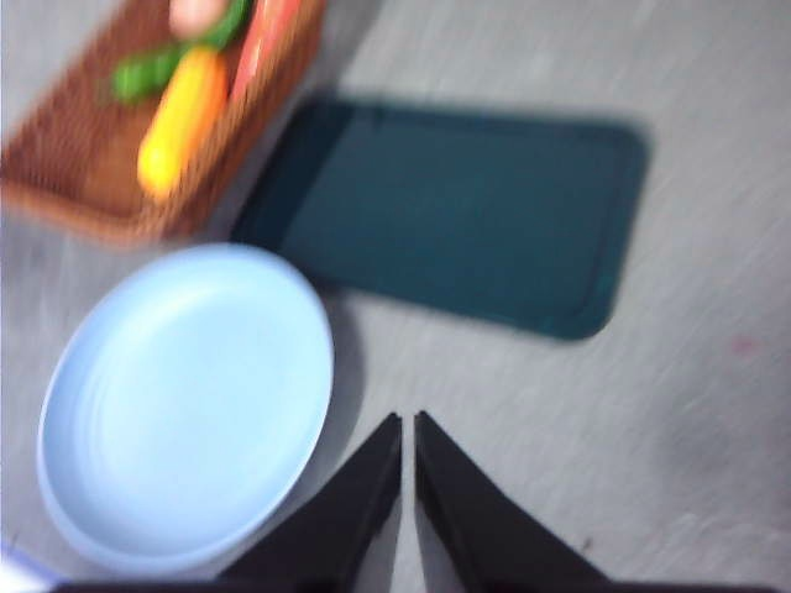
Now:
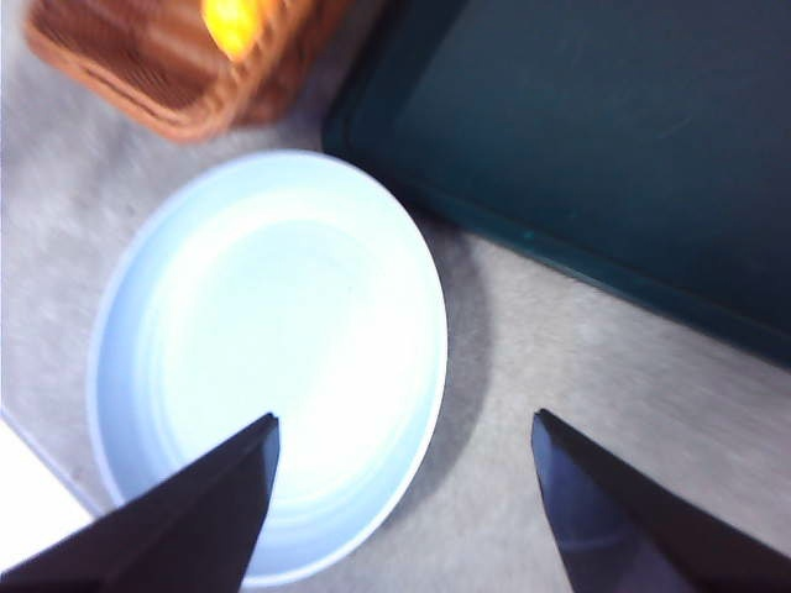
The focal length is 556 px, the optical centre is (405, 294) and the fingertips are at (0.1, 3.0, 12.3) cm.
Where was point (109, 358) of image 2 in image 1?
[56, 427]
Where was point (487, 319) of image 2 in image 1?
[360, 343]
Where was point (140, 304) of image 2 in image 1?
[84, 376]
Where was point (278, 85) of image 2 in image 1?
[195, 209]
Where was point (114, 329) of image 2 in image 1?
[59, 402]
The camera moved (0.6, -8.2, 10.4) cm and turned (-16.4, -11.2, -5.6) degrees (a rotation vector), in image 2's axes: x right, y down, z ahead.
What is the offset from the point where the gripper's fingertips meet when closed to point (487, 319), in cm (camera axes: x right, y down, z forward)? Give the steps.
In image 1: (360, 343)
Lens distortion: small
Without the rotation = (360, 343) rotated by (16.4, 11.2, 5.6) degrees = (473, 183)
Parallax in y = 183 − 319 = -136 px
Pixels from centre = 183 − 294 = -111 px
Depth = (focal length × move down − pixels from centre × move ahead) ÷ parallax = (556 × (-8.2) − (-111) × 10.4) ÷ (-136) = (-4559.2 − (-1154.4)) ÷ (-136) = -3404.8 ÷ (-136) = 25.0 cm
Right of the camera = (x − centre x) × depth ÷ focal length = (487 − 405) × 25.0 ÷ 556 = 3.7 cm
Down from the camera = (y − centre y) × depth ÷ focal length = (319 − 294) × 25.0 ÷ 556 = 1.1 cm
From the fingertips = (right, down, depth) − fingertips = (3.7, 1.1, 25.0) − (0.1, 3.0, 12.3) = (3.6, -1.9, 12.7) cm
Between the fingers? no
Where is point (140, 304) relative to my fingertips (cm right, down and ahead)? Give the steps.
In image 1: (84, 376)
Lens distortion: small
Without the rotation = (84, 376) rotated by (16.4, 11.2, 5.6) degrees = (216, 191)
Parallax in y = 191 − 304 = -113 px
Pixels from centre = 191 − 294 = -103 px
Depth = (focal length × move down − pixels from centre × move ahead) ÷ parallax = (556 × (-8.2) − (-103) × 10.4) ÷ (-113) = (-4559.2 − (-1071.2)) ÷ (-113) = -3488 ÷ (-113) = 30.9 cm
Right of the camera = (x − centre x) × depth ÷ focal length = (140 − 405) × 30.9 ÷ 556 = -14.7 cm
Down from the camera = (y − centre y) × depth ÷ focal length = (304 − 294) × 30.9 ÷ 556 = 0.6 cm
From the fingertips = (right, down, depth) − fingertips = (-14.7, 0.6, 30.9) − (0.1, 3.0, 12.3) = (-14.8, -2.4, 18.6) cm
Between the fingers? no
